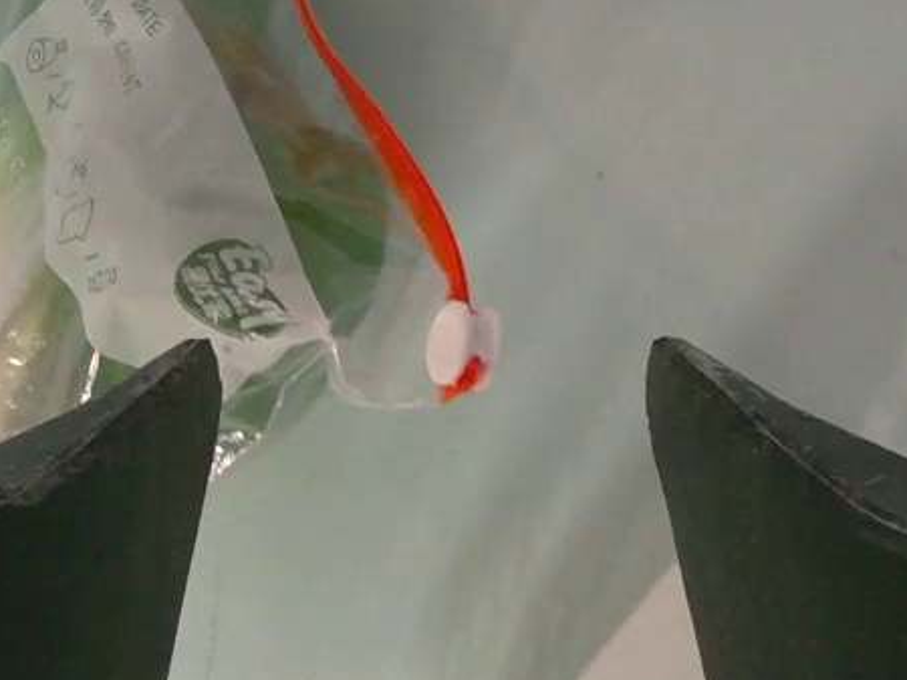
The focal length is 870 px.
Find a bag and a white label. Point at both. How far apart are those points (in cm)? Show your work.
Bag: at (123, 180), depth ≈ 18.5 cm
White label: at (170, 253), depth ≈ 17.4 cm
Gap across the image ≈ 2.1 cm
Depth gap = 18.5 − 17.4 = 1.1 cm
Total distance = √(gap across the image² + depth gap²) = √(2.1² + 1.1²) = 2.4 cm
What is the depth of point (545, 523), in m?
0.265
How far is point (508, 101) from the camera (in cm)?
27.4
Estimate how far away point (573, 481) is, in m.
0.262
